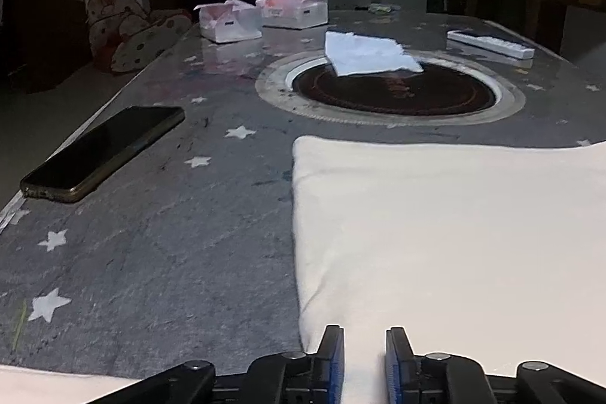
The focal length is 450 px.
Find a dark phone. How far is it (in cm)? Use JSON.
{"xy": [105, 152], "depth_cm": 31.7}
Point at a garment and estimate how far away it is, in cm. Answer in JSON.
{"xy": [482, 239], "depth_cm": 24.4}
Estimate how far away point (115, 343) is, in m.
0.177
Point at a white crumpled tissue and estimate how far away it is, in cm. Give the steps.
Pixel: (368, 53)
Edges: (323, 53), (418, 60)
Apparent size = sqrt((418 - 323)^2 + (60 - 53)^2) = 95 px
True size ≈ 13.1 cm
Distance = focal length * true size / apparent size = 450 * 13.1 / 95 = 62.1 cm
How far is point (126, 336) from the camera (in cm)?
18.1
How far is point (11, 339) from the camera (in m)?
0.168
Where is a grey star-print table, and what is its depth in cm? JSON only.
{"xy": [171, 239], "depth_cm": 24.3}
